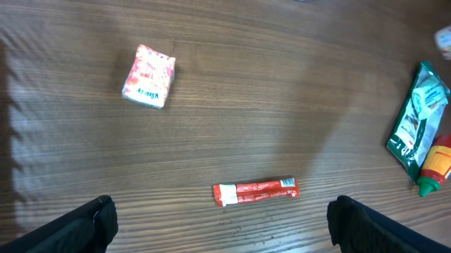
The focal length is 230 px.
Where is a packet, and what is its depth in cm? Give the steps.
Location: (237, 193)
Endpoints: (255, 183), (257, 200)
Apparent span = √((257 − 255)² + (200 − 183)²) = 17 px
Actual span ≈ 2.7 cm
Depth = focal length × actual span ÷ apparent span = 230 × 2.7 ÷ 17 = 36.5 cm
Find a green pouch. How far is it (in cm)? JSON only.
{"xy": [409, 143], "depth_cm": 52.4}
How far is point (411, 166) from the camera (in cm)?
52.7
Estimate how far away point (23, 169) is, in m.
0.26
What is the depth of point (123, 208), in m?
0.30
